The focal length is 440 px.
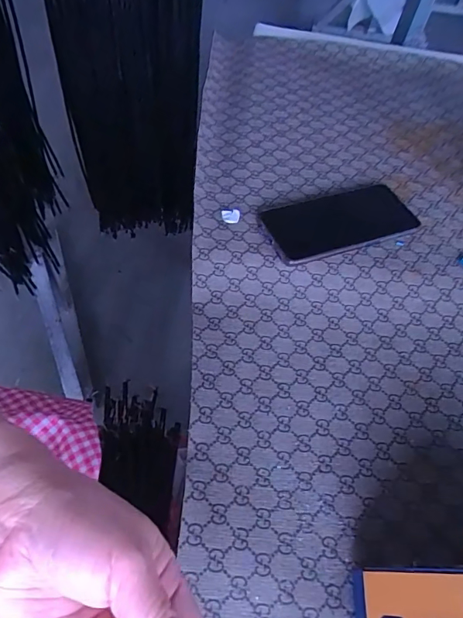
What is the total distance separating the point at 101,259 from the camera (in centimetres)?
118.9

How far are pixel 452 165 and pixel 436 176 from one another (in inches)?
1.17

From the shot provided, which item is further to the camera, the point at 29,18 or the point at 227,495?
the point at 29,18

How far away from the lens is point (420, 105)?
56.9 cm

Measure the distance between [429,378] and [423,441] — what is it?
56 mm

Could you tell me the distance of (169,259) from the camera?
1.085 meters

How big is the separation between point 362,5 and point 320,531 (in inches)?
68.37

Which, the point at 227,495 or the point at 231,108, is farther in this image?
the point at 231,108

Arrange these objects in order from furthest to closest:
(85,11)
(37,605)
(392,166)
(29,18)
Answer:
1. (29,18)
2. (85,11)
3. (392,166)
4. (37,605)

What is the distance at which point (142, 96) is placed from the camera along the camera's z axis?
0.727m

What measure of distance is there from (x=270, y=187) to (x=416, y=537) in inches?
13.53

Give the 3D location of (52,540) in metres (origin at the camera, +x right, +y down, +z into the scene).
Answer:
(-0.073, 0.095, 0.179)

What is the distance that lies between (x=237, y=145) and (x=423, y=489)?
39.4 cm

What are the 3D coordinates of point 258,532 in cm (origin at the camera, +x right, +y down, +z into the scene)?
(1.8, 15.4, 30.1)

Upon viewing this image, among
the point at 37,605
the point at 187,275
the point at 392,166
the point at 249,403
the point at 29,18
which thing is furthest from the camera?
the point at 187,275

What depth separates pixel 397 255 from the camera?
423 mm

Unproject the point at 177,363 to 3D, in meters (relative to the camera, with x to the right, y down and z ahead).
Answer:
(-0.133, 0.135, 1.080)

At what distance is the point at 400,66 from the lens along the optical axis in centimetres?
60.5

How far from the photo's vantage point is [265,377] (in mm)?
364

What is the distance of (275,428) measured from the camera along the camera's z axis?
0.343m

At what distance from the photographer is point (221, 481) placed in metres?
0.318

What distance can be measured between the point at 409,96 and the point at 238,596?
602 mm

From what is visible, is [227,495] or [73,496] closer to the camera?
[73,496]
